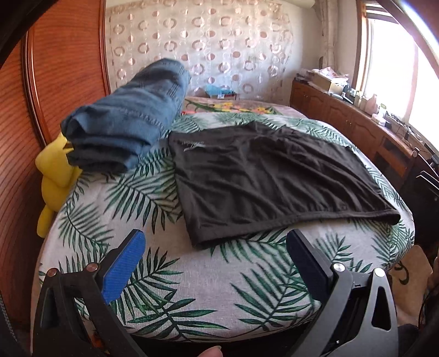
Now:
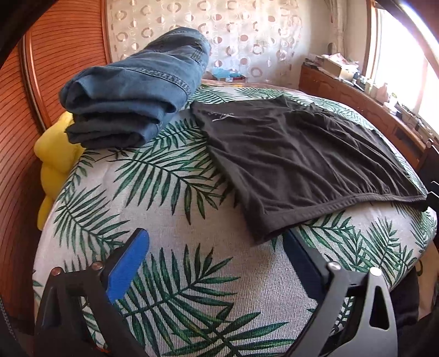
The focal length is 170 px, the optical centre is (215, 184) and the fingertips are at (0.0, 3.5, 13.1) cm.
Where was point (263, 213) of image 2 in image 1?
[197, 228]
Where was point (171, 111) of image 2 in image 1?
[147, 145]
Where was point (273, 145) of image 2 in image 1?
[228, 172]
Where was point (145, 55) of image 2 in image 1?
[129, 92]
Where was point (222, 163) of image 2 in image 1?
[180, 190]
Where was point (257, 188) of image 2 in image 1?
[204, 209]
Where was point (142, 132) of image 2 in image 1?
[125, 162]
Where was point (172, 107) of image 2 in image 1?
[147, 143]
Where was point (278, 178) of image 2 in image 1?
[225, 201]
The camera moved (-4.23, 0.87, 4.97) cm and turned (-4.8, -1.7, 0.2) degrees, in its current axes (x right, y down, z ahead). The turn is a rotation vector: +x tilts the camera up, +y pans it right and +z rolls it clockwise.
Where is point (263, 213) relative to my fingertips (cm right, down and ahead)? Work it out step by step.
Same point in image 1: (197, 228)
Lens distortion: small
Corrected for the turn = (197, 228) rotated by (4.8, 1.7, -0.2) degrees = (202, 213)
Disparity in x = 202 − 263 = -61 px
Pixels from centre = 202 − 215 = -13 px
Depth = (focal length × move right − pixels from centre × move ahead) ÷ disparity = (170 × (-4.23) − (-13) × 4.97) ÷ (-61) = (-719.1 − (-64.61)) ÷ (-61) = -654.49 ÷ (-61) = 10.7 cm
Right of the camera = (x − centre x) × depth ÷ focal length = (263 − 215) × 10.7 ÷ 170 = 3.0 cm
Down from the camera = (y − centre y) × depth ÷ focal length = (213 − 184) × 10.7 ÷ 170 = 1.8 cm
Offset = (right, down, depth) − fingertips = (3.0, 1.8, 10.7) − (0.0, 3.5, 13.1) = (3.0, -1.7, -2.4) cm
Is that point where the fingertips would close? no
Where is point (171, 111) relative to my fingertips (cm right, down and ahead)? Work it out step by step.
Same point in image 1: (147, 145)
Lens distortion: too large to triangulate
Estimated depth ≈ 18.1 cm
Right of the camera ≈ -5.2 cm
Down from the camera ≈ -8.6 cm
Offset = (right, down, depth) − fingertips = (-5.2, -8.6, 18.1) − (0.0, 3.5, 13.1) = (-5.2, -12.1, 5.0) cm
Is that point where the fingertips would close? no
